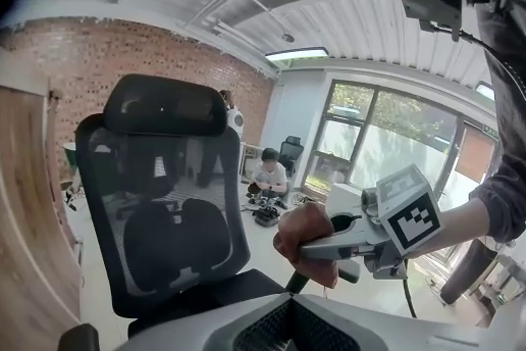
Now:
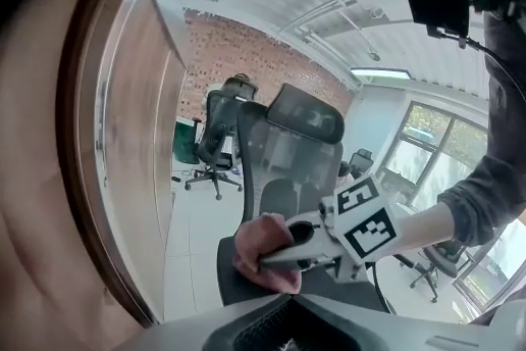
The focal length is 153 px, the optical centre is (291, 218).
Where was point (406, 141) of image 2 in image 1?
[332, 120]
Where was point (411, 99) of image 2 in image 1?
[332, 78]
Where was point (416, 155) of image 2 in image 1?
[344, 132]
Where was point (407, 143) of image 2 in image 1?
[333, 122]
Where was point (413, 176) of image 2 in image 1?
[345, 153]
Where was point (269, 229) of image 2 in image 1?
moved
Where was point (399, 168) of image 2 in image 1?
[330, 149]
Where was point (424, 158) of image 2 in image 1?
[353, 134]
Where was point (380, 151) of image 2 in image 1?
[309, 135]
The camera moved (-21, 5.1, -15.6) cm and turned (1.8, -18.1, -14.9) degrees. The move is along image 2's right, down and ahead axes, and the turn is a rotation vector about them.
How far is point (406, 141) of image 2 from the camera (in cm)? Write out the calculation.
In image 1: (332, 120)
Lens distortion: too large to triangulate
Depth by eye ≈ 259.9 cm
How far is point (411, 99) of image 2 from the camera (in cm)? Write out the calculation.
In image 1: (332, 78)
Lens distortion: too large to triangulate
Depth by eye ≈ 221.7 cm
